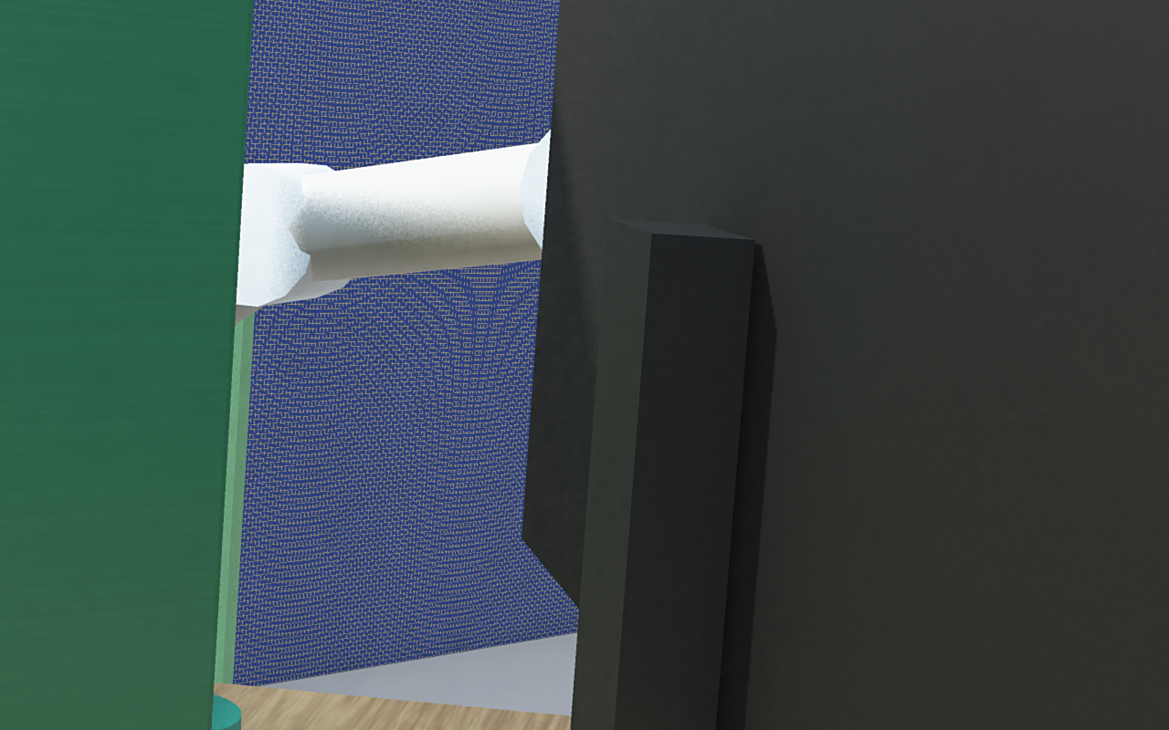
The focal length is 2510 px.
**Find the real distance, not the image one, between the surface at (95, 633) and the surface at (217, 711). Reply in plain English.**
The 3D distance between the surface at (95, 633) and the surface at (217, 711) comes to 0.203 metres.

**Could you work out the distance between the surface at (268, 192) and the surface at (822, 476)? Reply in plain English.**
The estimated distance from the surface at (822, 476) to the surface at (268, 192) is 0.806 metres.

**What distance separates the surface at (268, 192) from the camera? Reply in plain English.**
Measured from the camera, the surface at (268, 192) is 1.301 metres away.

**If I'm looking through this camera, how far away is the surface at (95, 633)? Reply in plain English.**
The surface at (95, 633) appears at a camera distance of 0.930 metres.

**What is the depth value of the surface at (217, 711)? Reply in plain English.**
The distance between the lens and the surface at (217, 711) is 1.125 metres.

**The surface at (8, 514) — depth? Reply in plain English.**
The distance from the camera to the surface at (8, 514) comes out to 0.899 metres.

**Tell me how far it is between the surface at (226, 694) and the surface at (1089, 337). Reply in plain English.**
The surface at (226, 694) and the surface at (1089, 337) are 0.914 metres apart.

